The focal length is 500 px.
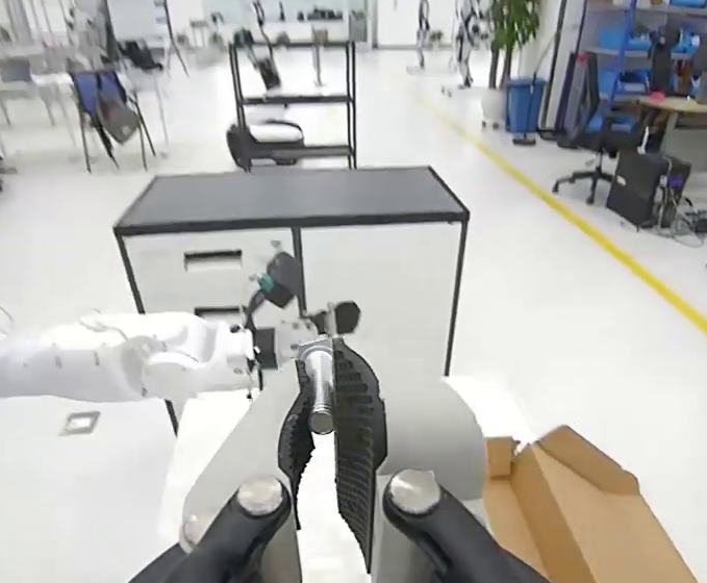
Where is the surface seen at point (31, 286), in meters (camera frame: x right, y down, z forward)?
(-1.707, -0.017, 2.689)

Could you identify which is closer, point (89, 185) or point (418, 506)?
point (418, 506)

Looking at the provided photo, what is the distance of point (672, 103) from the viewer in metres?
3.543

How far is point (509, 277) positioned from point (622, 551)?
2.281 meters

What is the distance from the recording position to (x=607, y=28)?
15.311ft

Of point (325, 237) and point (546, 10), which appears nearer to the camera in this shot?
point (325, 237)

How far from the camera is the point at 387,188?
122.7 centimetres

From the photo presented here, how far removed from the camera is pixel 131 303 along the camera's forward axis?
2.531 meters

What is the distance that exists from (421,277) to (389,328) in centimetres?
14.6

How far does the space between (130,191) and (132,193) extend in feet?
0.204

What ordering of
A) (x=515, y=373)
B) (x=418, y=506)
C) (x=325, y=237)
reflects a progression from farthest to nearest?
1. (x=515, y=373)
2. (x=325, y=237)
3. (x=418, y=506)

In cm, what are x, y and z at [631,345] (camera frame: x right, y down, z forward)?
(124.5, 23.9, 221.8)

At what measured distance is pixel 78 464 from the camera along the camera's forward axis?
1.580 metres

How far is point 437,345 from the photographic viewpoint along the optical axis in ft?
4.056

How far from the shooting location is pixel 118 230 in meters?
1.051

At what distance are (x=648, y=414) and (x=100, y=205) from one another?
367.9 cm

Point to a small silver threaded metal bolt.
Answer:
[317, 388]

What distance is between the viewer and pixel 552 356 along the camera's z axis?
215.1 centimetres
